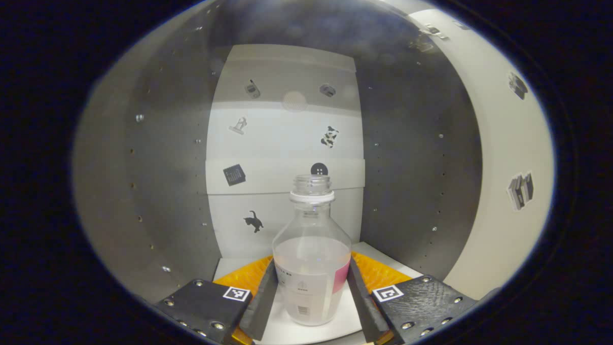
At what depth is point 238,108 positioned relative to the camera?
31.2cm

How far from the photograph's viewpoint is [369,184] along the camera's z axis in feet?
1.229

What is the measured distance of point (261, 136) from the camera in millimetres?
325

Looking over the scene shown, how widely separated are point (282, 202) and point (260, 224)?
0.074 m

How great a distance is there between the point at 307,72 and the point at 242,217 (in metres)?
0.437

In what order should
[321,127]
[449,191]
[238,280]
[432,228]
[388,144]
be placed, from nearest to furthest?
[238,280]
[449,191]
[432,228]
[388,144]
[321,127]

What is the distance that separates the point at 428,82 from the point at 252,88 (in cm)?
37.0

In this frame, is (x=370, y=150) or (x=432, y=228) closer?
(x=432, y=228)

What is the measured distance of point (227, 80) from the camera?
0.302 metres

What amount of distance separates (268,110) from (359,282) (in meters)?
0.368

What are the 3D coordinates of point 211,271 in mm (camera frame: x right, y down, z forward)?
(-185, 214, 216)

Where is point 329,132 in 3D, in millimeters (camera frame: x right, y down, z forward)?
(55, -107, 370)

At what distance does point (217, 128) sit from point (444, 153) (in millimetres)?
425

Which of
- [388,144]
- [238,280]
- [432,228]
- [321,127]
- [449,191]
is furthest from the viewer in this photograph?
[321,127]

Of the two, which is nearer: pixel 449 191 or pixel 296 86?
pixel 449 191

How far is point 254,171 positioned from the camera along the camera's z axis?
0.319 metres

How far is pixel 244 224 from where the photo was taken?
31.1 cm

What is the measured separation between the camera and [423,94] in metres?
0.198

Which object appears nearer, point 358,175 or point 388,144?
point 388,144

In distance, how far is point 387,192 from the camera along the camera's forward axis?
1.034 ft

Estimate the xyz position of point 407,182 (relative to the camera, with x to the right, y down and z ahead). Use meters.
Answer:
(0.189, 0.021, 0.261)

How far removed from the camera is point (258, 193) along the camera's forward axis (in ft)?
1.051

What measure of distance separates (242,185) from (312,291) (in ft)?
0.881
